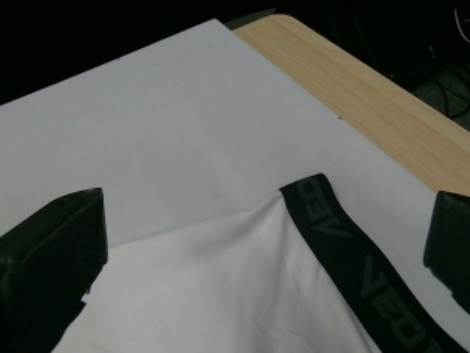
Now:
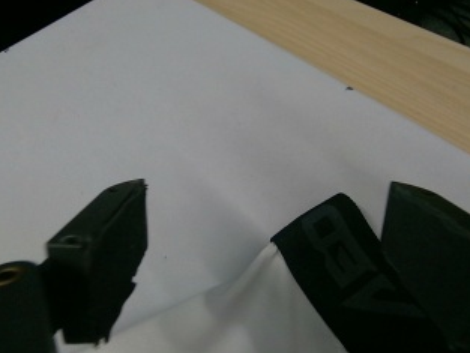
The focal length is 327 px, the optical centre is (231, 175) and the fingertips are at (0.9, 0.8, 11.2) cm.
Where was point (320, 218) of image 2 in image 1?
[307, 183]
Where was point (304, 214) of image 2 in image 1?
[300, 180]
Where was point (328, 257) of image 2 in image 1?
[308, 204]
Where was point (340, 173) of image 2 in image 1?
[323, 165]
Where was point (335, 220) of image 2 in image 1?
[315, 185]
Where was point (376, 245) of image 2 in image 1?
[335, 202]
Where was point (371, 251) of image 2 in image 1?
[332, 205]
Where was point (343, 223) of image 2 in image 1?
[319, 187]
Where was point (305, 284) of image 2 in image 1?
[294, 216]
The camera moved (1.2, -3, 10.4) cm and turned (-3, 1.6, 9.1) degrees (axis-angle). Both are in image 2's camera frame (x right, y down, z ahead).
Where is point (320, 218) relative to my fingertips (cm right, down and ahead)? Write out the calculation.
Match in image 1: (307, 183)
Lens distortion: small
Corrected for the turn = (307, 183) rotated by (3, -1.6, -9.1) degrees = (296, 155)
Parallax in y = 155 − 218 = -63 px
Pixels from centre = 155 − 175 = -20 px
Depth = (focal length × move down − pixels from centre × move ahead) / parallax = (327 × (-3) − (-20) × 10.4) / (-63) = (-981 − (-208)) / (-63) = -773 / (-63) = 12.3 cm
Right of the camera = (x − centre x) × depth / focal length = (320 − 231) × 12.3 / 327 = 3.3 cm
Down from the camera = (y − centre y) × depth / focal length = (218 − 175) × 12.3 / 327 = 1.6 cm
Offset = (right, down, depth) − fingertips = (3.3, 1.6, 12.3) − (0.9, 0.8, 11.2) = (2.4, 0.8, 1.1) cm
Would the fingertips close on that exact spot? maybe
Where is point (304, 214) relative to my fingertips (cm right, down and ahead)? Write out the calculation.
Match in image 1: (300, 180)
Lens distortion: small
Corrected for the turn = (300, 180) rotated by (3, -1.6, -9.1) degrees = (289, 153)
Parallax in y = 153 − 214 = -61 px
Pixels from centre = 153 − 175 = -22 px
Depth = (focal length × move down − pixels from centre × move ahead) / parallax = (327 × (-3) − (-22) × 10.4) / (-61) = (-981 − (-228.8)) / (-61) = -752.2 / (-61) = 12.3 cm
Right of the camera = (x − centre x) × depth / focal length = (304 − 231) × 12.3 / 327 = 2.7 cm
Down from the camera = (y − centre y) × depth / focal length = (214 − 175) × 12.3 / 327 = 1.5 cm
Offset = (right, down, depth) − fingertips = (2.7, 1.5, 12.3) − (0.9, 0.8, 11.2) = (1.8, 0.7, 1.1) cm
Would the fingertips close on that exact spot? maybe
